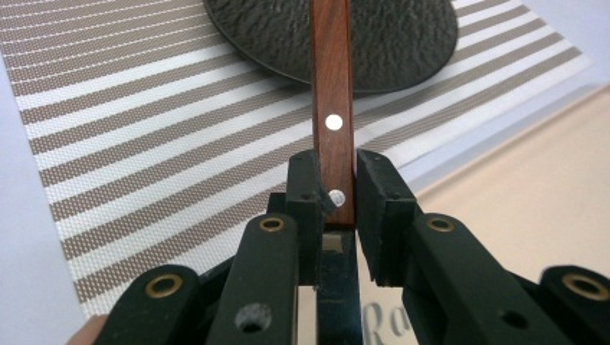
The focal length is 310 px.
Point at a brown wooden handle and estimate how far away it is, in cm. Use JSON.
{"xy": [327, 81], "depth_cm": 10.6}
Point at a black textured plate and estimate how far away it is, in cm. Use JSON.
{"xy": [403, 29], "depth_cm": 26.1}
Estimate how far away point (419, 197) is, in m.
0.193
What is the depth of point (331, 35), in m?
0.113
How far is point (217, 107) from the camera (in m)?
0.210
